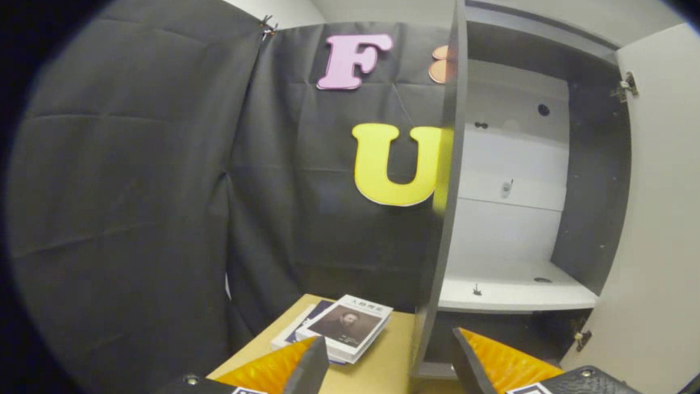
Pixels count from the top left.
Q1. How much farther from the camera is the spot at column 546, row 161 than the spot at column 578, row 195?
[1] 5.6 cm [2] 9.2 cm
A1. [2]

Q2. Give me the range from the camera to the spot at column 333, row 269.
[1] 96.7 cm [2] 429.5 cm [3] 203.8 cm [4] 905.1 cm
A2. [1]

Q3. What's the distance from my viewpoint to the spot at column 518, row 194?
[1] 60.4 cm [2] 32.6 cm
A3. [1]

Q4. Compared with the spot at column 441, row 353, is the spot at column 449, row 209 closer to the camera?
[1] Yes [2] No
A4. [1]

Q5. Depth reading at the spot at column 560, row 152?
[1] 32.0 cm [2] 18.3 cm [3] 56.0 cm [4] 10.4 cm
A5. [3]

